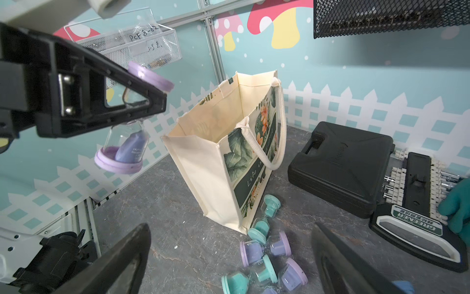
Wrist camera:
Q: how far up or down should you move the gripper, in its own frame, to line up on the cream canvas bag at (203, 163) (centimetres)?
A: Down 8 cm
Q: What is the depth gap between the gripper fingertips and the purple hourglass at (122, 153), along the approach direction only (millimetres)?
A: 75 mm
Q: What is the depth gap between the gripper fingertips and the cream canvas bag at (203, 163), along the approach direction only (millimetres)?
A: 194 mm
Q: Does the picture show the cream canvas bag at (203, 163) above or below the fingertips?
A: Above
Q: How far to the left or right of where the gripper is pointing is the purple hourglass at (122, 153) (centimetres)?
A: Left 11 cm
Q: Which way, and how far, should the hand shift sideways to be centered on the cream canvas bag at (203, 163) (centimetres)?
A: Left 5 cm
